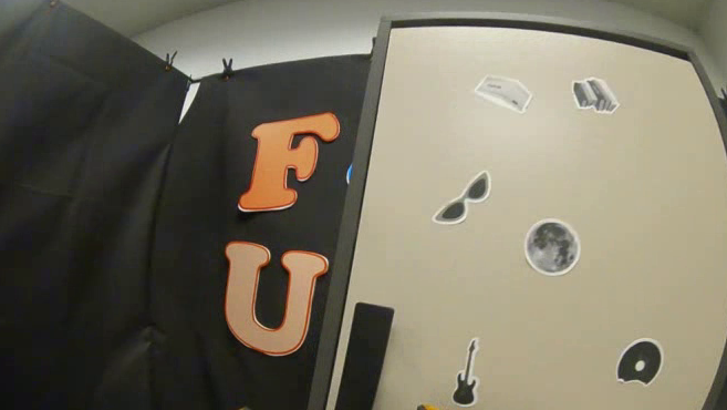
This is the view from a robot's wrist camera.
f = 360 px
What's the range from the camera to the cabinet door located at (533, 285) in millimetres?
253 millimetres
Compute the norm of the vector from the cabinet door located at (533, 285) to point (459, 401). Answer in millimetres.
122 millimetres
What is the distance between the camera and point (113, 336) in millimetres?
763 millimetres
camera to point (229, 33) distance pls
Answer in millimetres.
1666 millimetres
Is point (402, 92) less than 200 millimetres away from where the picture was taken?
no
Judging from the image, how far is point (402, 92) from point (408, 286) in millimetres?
218 millimetres
